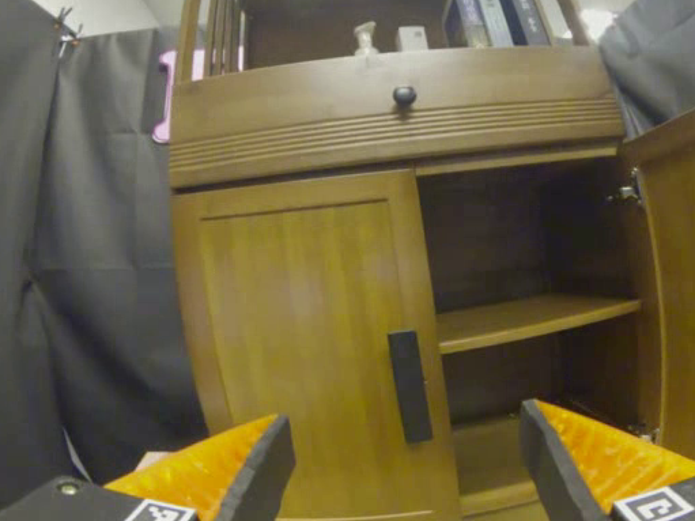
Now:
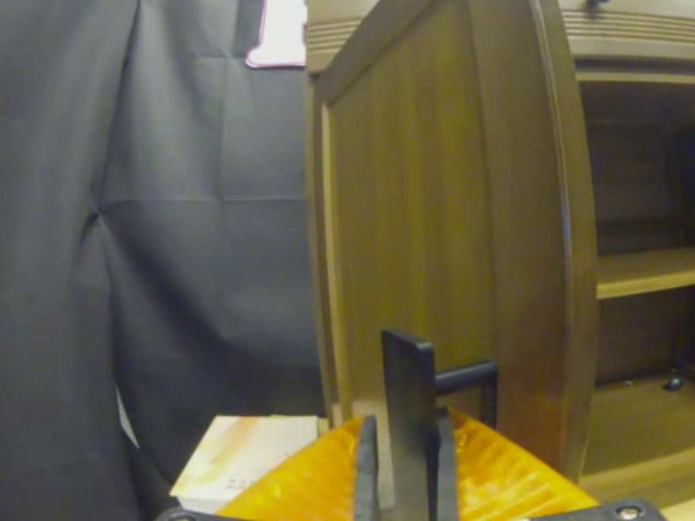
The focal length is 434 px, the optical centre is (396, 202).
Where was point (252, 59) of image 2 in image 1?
[158, 134]
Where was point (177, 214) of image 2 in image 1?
[100, 279]
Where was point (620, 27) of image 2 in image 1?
[429, 124]
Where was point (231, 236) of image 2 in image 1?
[148, 298]
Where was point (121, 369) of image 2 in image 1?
[66, 418]
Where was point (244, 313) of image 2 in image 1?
[165, 367]
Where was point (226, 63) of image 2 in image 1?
[135, 138]
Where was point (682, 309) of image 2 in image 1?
[559, 348]
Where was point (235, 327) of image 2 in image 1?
[160, 379]
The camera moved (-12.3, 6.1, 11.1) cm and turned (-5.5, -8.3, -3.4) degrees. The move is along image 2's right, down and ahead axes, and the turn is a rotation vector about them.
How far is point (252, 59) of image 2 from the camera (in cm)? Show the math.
Match in image 1: (158, 134)
Lens distortion: too large to triangulate
Depth ~ 109.9 cm
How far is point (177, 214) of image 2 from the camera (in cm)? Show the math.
Match in image 1: (100, 279)
Lens distortion: too large to triangulate
Depth ~ 96.3 cm
